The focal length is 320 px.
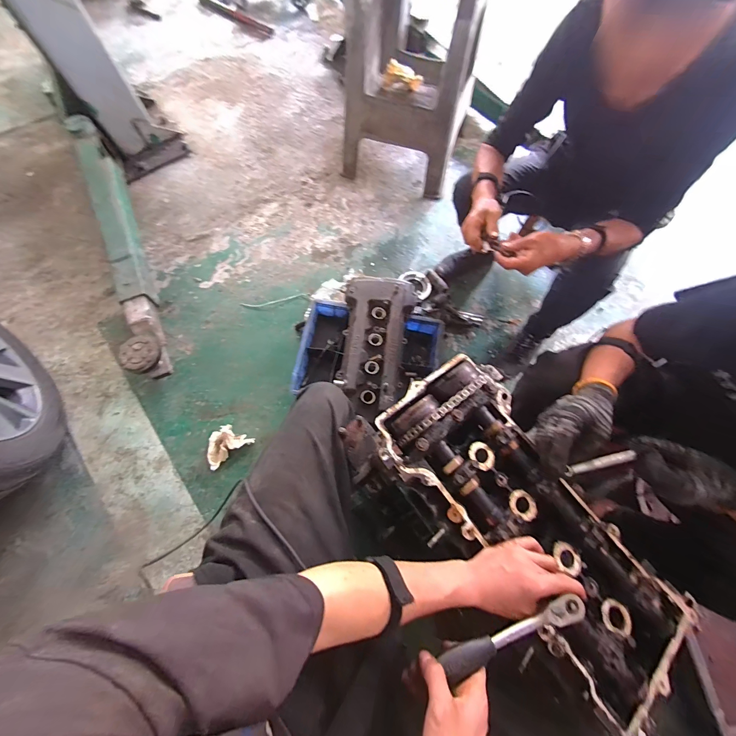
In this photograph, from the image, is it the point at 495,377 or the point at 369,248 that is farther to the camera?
the point at 369,248

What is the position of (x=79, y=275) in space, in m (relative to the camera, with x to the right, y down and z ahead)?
(-1.086, -0.350, 1.219)

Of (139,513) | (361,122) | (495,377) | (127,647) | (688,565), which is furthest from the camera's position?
(361,122)

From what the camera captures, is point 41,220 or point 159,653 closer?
point 159,653

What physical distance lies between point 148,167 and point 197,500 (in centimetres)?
135.1

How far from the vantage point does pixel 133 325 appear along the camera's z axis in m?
1.016

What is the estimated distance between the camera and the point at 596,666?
1.372 feet

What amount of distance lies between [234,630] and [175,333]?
1.083m

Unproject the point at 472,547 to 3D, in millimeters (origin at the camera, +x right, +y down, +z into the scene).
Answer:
(143, 244, 441)

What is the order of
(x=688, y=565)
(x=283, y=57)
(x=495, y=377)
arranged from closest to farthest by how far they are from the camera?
(x=495, y=377) < (x=688, y=565) < (x=283, y=57)

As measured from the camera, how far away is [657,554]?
744 mm

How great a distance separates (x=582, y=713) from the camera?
17.01 inches

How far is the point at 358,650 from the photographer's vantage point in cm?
41.8

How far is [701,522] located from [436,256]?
1044mm

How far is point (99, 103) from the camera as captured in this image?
47.23 inches

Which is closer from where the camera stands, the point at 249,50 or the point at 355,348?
the point at 355,348

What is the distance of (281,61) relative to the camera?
171.8cm

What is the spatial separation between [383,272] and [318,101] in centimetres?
104.4

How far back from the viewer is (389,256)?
1.255 meters

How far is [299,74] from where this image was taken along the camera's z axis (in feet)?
5.490

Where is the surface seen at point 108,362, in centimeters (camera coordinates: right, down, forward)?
(-88.2, -1.8, 109.9)

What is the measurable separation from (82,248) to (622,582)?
181.8 cm

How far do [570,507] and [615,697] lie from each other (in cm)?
21.6
